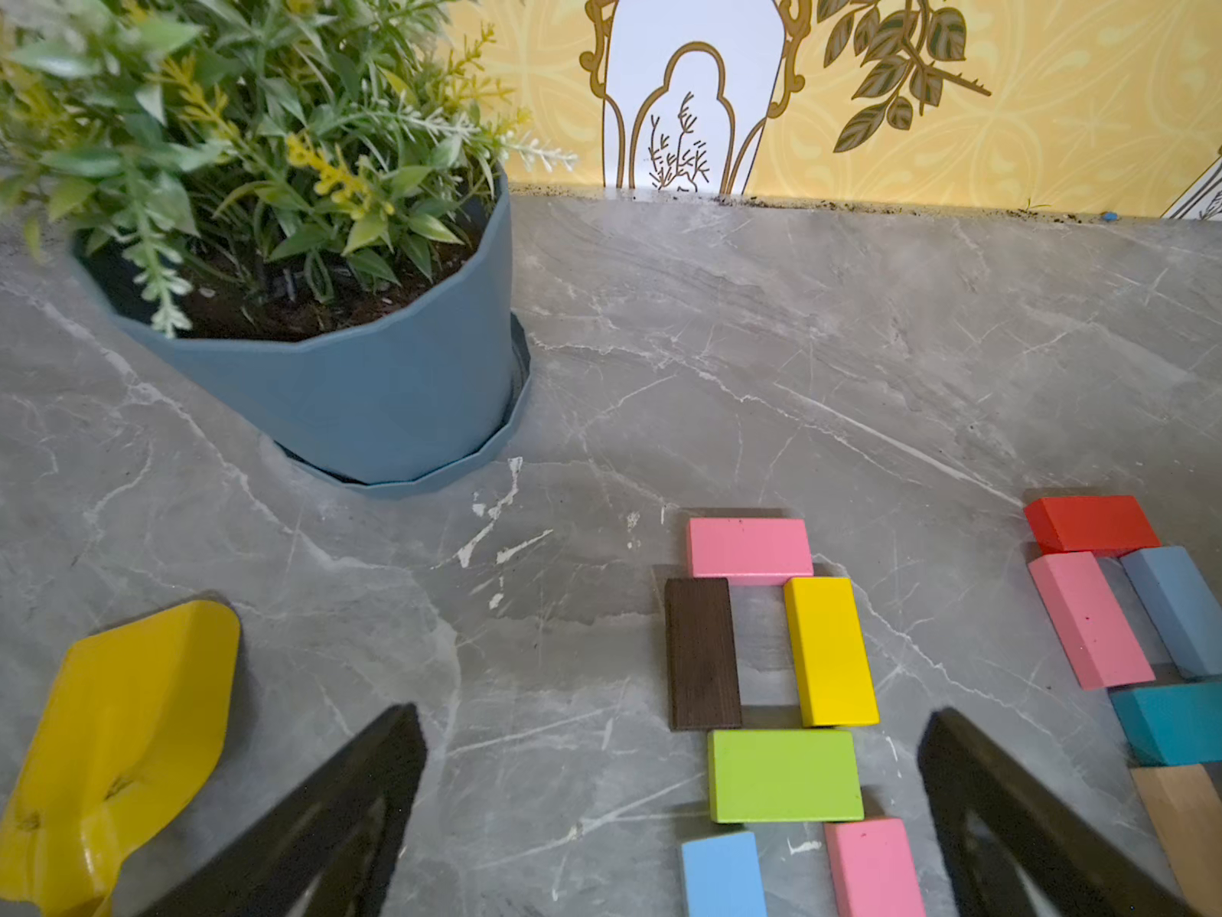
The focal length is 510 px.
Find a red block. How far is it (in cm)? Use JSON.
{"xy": [1099, 524], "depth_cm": 28.4}
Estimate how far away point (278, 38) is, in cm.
13.3
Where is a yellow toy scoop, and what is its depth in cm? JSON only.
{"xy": [130, 732], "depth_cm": 18.1}
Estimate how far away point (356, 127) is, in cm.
15.4
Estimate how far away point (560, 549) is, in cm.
25.7
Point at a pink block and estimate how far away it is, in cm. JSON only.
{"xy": [1104, 652], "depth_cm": 25.1}
